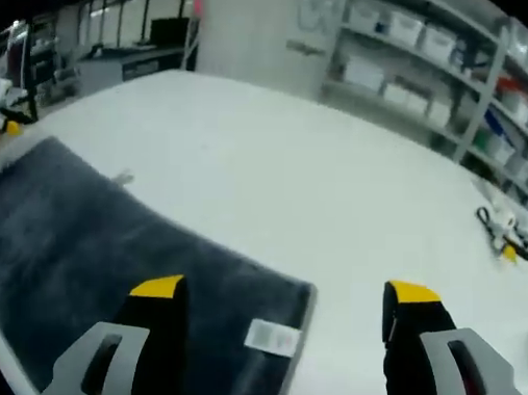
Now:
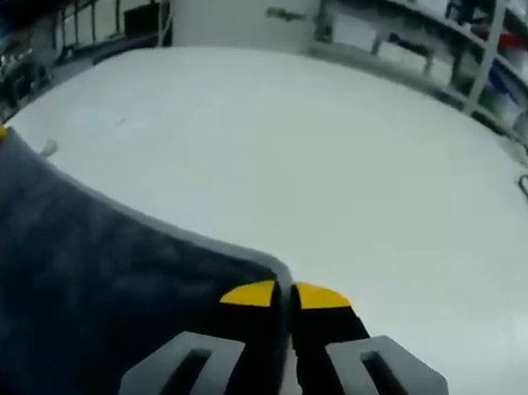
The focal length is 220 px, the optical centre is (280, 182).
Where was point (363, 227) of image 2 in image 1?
[350, 222]
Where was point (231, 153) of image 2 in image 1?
[285, 180]
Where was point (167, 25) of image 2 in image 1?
[193, 44]
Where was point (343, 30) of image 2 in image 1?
[354, 70]
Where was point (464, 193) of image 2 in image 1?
[417, 215]
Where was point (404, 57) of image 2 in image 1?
[407, 99]
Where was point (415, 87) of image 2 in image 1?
[415, 127]
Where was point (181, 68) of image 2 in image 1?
[231, 106]
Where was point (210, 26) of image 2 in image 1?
[233, 51]
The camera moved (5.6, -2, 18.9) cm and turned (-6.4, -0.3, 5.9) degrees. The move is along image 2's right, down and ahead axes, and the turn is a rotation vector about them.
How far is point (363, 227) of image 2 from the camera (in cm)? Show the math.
Match in image 1: (350, 222)
Lens distortion: too large to triangulate
Estimated depth: about 16.2 cm
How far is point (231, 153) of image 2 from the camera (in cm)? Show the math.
Match in image 1: (285, 180)
Lens distortion: small
Without the rotation = (285, 180) rotated by (6.4, 0.3, -5.9) degrees = (285, 155)
Shift in x = 285 - 231 = 54 px
Pixels from centre = 285 - 280 = 5 px
Depth = (focal length * move right - pixels from centre * move ahead) / shift = (220 * 5.6 - 5 * 18.9) / 54 = (1232 - 94.5) / 54 = 1137.5 / 54 = 21.1 cm
